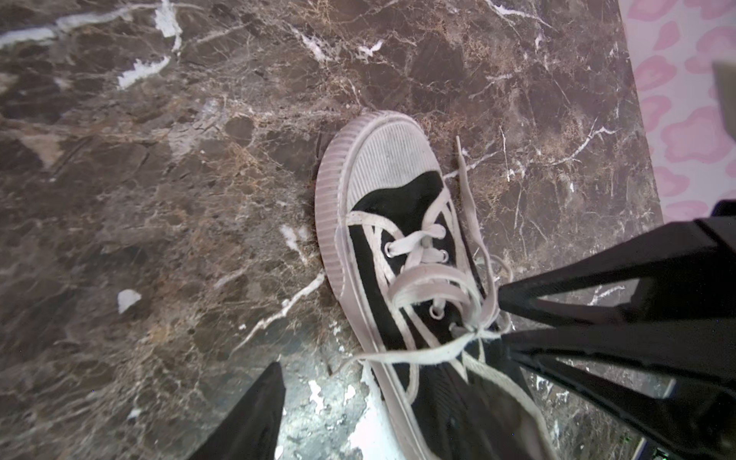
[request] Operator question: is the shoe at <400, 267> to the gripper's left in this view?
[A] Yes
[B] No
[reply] [B] No
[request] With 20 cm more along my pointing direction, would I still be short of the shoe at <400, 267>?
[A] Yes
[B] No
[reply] [B] No
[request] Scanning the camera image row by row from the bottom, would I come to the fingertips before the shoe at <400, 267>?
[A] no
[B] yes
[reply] [B] yes
